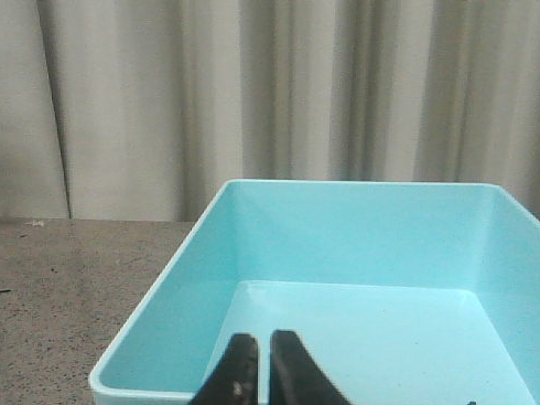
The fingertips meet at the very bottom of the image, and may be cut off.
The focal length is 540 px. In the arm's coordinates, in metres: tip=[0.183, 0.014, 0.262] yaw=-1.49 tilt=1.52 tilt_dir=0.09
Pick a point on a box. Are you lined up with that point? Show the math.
Box: at (461, 326)
Spot straight below the gripper: below the image
Gap right in the image ≈ 0.170 m
Gap up in the image ≈ 0.280 m
Image right, in the arm's axes = (cos(yaw), sin(yaw)) = (cos(-1.49), sin(-1.49)) = (0.081, -0.997)
Image up, in the arm's axes = (-sin(yaw), cos(yaw)) = (0.997, 0.081)
Move = gap right * image right + gap up * image up = 0.170 * (0.081, -0.997) + 0.280 * (0.997, 0.081) = (0.293, -0.147) m
New position = tip + move = (0.183, 0.014) + (0.293, -0.147) = (0.476, -0.133) m
Length of the move = sqrt(0.293^2 + (-0.147)^2) = 0.328 m
Lined up (within 0.02 m)? 0.328 >= 0.02, so no
